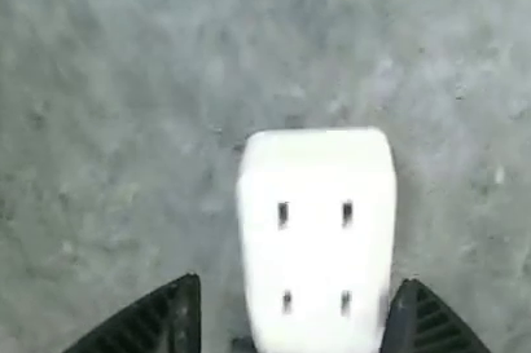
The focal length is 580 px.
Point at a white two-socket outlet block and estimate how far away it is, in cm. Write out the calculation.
Pixel: (316, 188)
Edges: (242, 247), (391, 247)
Span in pixels = 391 - 242 = 149 px
Actual span ≈ 3.1 cm
Distance from the camera = focal length × actual span / span in pixels = 580 × 3.1 / 149 = 12.1 cm
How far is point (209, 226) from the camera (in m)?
0.15
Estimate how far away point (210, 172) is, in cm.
14.0
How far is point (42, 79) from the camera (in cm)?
13.4
